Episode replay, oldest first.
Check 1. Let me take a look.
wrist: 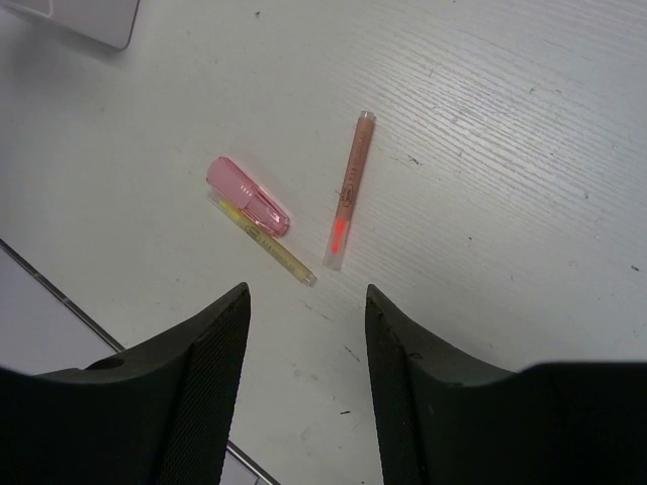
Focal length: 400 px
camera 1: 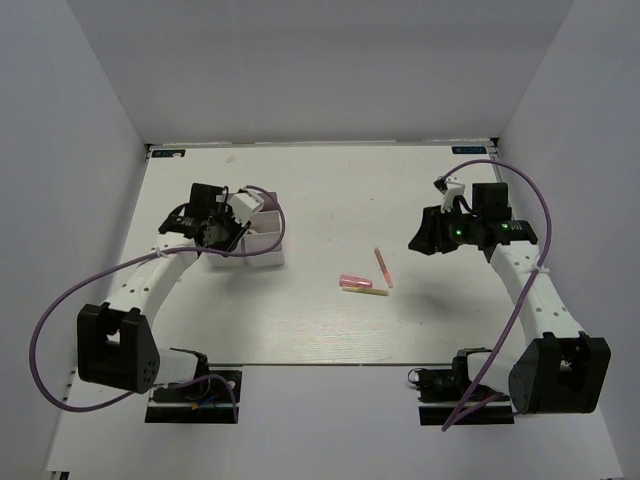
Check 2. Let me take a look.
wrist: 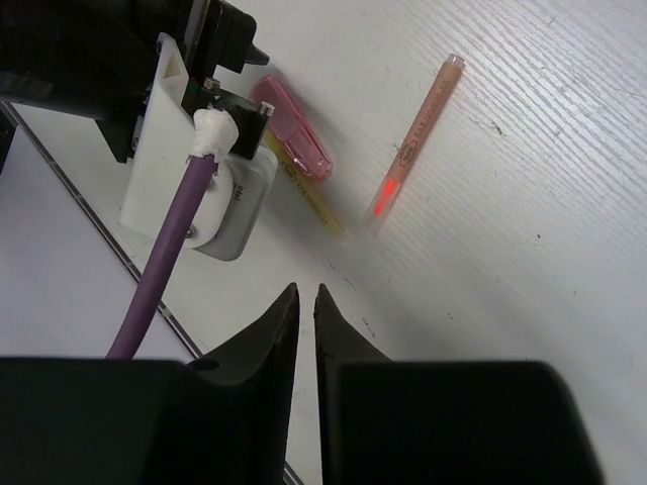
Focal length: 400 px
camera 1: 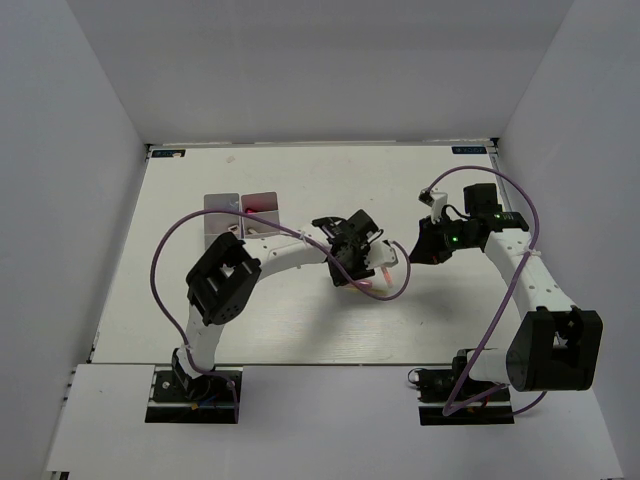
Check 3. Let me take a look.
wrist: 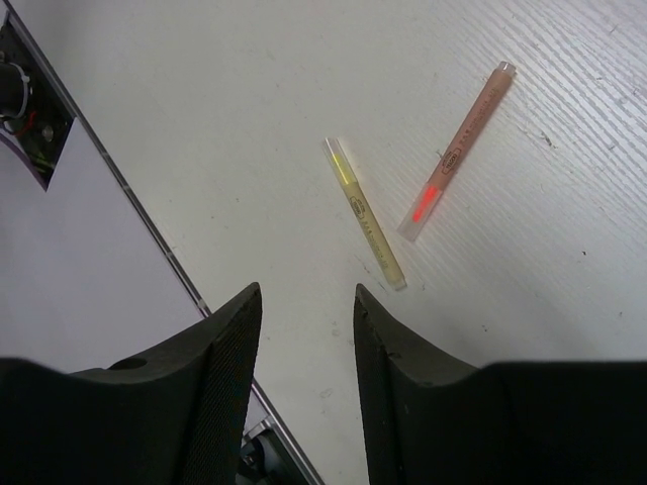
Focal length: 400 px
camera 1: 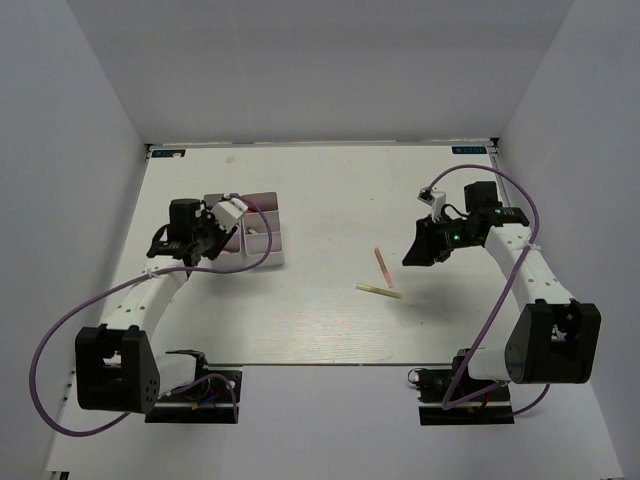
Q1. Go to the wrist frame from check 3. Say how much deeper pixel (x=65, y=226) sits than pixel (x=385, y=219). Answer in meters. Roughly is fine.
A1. 0.22

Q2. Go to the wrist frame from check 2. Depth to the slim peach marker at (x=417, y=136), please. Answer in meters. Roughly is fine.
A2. 0.24

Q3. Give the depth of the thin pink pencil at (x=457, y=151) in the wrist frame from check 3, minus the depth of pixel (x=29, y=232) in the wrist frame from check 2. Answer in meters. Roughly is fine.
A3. -0.21

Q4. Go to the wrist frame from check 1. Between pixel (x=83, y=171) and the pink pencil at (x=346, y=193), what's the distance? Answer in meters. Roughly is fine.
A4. 0.29

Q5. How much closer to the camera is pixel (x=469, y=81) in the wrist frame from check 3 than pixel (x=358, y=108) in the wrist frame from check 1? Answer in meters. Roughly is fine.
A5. 0.05

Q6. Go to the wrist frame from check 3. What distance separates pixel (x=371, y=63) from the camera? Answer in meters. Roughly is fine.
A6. 0.27

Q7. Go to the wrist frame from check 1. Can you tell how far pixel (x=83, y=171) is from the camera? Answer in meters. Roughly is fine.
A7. 0.41

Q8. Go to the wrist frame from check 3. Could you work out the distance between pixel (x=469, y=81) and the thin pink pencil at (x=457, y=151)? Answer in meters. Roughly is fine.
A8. 0.04

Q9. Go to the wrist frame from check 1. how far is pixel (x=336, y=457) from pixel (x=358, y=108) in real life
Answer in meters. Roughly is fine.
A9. 0.28

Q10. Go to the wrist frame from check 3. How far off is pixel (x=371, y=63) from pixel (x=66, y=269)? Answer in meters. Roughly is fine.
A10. 0.46

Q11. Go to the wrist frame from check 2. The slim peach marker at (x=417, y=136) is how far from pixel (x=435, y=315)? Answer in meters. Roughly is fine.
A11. 0.12

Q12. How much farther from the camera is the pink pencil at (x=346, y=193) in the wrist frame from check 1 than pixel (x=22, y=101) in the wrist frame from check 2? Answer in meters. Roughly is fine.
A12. 0.14

